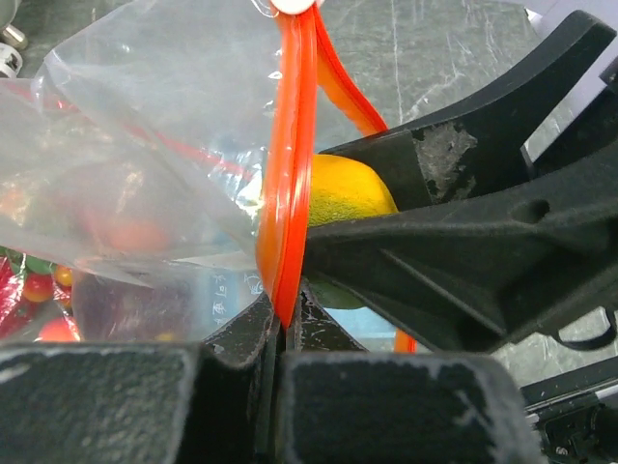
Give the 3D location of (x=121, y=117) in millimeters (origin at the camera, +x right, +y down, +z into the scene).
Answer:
(-183, -114, 367)

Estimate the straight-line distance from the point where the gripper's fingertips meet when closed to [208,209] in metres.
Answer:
0.231

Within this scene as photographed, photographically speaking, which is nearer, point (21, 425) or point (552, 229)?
point (21, 425)

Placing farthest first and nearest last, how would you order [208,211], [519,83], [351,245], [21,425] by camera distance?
[208,211] → [519,83] → [351,245] → [21,425]

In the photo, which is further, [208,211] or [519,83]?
[208,211]

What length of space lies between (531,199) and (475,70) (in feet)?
2.281

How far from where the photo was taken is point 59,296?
326 millimetres

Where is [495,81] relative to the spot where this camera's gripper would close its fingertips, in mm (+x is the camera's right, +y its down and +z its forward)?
(77, -83, 8)

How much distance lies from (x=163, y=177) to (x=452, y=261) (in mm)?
310

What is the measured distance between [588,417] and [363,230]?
0.577m

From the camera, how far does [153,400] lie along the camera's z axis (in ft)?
0.118

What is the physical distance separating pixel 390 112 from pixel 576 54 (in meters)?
0.467

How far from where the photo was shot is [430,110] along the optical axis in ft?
2.007

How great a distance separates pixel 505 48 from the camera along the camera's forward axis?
73.0 cm

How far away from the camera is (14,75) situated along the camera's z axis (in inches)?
16.43

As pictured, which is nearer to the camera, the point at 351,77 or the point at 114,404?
the point at 114,404

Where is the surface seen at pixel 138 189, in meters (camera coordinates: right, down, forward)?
(-0.158, -0.041, 0.350)

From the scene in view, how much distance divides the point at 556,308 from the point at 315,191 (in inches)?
3.42

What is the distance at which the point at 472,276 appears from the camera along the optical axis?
0.119 m

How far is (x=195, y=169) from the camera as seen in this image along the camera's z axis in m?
0.367

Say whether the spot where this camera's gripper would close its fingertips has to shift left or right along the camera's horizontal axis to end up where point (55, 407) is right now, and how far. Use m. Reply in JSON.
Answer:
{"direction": "left", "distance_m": 0.022}

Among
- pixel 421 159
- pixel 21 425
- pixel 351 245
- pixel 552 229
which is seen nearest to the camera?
pixel 21 425

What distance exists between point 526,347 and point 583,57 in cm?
48.4

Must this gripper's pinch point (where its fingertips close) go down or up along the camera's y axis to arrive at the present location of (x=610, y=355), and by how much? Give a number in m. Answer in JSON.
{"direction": "down", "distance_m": 0.162}

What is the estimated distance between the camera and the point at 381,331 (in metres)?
0.382

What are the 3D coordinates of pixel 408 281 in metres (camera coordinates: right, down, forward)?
(0.033, 0.016, 0.125)

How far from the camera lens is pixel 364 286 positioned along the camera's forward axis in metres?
0.132
